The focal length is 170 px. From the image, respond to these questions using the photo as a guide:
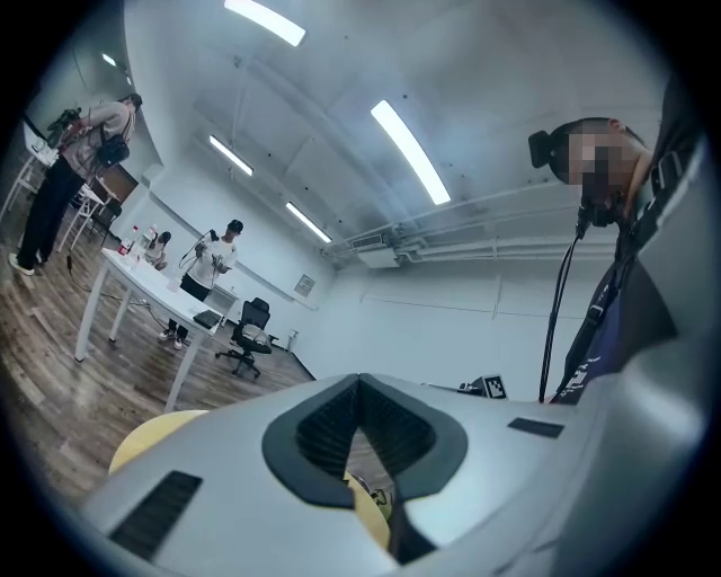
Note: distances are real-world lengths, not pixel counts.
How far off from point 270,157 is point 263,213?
5.681 feet

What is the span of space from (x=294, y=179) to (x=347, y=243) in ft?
7.022

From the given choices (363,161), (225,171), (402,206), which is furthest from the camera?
(225,171)

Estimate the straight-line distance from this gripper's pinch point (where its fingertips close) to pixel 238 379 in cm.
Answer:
272.1

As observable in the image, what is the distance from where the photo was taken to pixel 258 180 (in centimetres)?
372.7

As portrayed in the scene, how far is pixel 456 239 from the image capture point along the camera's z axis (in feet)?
10.075

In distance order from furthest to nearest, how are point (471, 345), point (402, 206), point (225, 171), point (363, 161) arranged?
1. point (225, 171)
2. point (402, 206)
3. point (363, 161)
4. point (471, 345)

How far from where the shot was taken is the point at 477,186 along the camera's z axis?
2.219 m

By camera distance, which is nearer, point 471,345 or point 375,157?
point 471,345

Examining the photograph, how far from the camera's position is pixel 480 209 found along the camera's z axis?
2402 millimetres

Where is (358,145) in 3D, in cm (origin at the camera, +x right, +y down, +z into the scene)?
(-5.7, -231.8, 237.0)

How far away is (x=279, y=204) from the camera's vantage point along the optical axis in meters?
4.332

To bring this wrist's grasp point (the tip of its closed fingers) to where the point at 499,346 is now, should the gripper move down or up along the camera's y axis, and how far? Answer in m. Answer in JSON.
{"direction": "down", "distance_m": 0.764}

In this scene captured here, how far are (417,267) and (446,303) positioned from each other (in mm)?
1176

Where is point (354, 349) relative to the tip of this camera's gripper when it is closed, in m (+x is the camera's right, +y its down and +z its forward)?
(-0.175, 1.334, 3.324)

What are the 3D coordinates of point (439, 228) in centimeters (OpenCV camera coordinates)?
(139.2, -100.9, 280.1)

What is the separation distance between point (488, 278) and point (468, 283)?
34.3 centimetres

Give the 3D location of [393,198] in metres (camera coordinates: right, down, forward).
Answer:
(0.580, -1.576, 2.898)

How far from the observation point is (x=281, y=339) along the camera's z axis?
4843 mm

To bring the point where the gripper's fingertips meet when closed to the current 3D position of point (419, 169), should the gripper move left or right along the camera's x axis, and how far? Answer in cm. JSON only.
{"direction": "right", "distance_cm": 62.4}

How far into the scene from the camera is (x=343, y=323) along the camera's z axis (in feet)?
13.651

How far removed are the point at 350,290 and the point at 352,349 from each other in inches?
70.98

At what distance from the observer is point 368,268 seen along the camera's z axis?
4802 millimetres

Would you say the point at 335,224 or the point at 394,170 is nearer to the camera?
the point at 394,170

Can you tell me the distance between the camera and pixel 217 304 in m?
3.728

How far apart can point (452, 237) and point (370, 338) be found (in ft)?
8.645

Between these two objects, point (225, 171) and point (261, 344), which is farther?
point (225, 171)
